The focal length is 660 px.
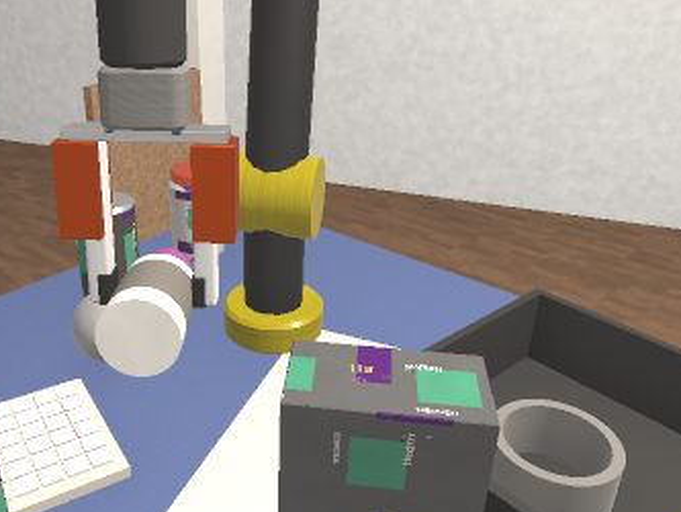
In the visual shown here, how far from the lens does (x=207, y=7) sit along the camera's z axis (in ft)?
8.977

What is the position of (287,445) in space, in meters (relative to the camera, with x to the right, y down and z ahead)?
(-0.028, 0.098, 0.344)

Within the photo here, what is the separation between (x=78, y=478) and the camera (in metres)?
0.483

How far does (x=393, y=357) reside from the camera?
37.5 cm

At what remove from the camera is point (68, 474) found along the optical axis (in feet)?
1.582

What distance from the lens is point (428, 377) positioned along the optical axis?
360mm

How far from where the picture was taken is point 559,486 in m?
0.471

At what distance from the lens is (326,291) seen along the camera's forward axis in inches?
31.23

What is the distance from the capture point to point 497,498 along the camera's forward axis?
42.2 cm

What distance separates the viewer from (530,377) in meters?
0.660
